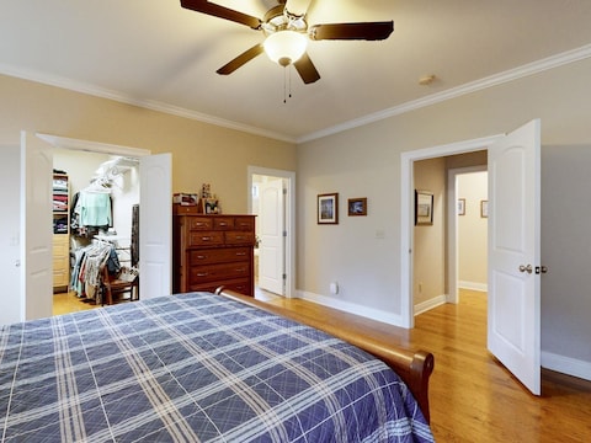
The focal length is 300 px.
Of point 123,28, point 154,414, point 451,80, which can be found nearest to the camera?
point 154,414

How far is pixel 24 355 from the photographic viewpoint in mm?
1032

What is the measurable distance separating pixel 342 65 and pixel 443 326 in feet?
10.4

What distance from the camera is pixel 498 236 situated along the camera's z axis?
9.72 feet

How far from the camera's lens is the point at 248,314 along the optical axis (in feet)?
5.23

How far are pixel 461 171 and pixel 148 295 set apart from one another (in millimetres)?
4633

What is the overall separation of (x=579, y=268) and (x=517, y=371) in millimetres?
972

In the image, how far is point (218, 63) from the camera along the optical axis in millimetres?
2546

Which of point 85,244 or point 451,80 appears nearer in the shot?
point 451,80

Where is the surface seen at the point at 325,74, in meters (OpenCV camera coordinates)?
(0.25, -1.38, 2.86)

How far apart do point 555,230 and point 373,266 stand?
177 centimetres

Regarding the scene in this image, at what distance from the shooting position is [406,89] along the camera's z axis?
10.7 ft

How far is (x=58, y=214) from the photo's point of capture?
4.94 metres

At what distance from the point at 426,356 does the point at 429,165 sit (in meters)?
3.96

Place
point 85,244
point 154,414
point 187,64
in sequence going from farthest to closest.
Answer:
point 85,244, point 187,64, point 154,414

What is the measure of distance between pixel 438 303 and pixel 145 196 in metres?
4.41

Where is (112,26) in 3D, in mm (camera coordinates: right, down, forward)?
(-1310, -1392, 1974)

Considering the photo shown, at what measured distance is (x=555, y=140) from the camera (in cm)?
285

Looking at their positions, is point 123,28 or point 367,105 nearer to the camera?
point 123,28

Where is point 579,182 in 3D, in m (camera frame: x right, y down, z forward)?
(2.25, -0.31, 2.75)

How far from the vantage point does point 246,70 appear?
8.80ft

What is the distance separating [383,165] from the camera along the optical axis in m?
3.97

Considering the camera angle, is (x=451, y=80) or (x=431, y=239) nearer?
(x=451, y=80)
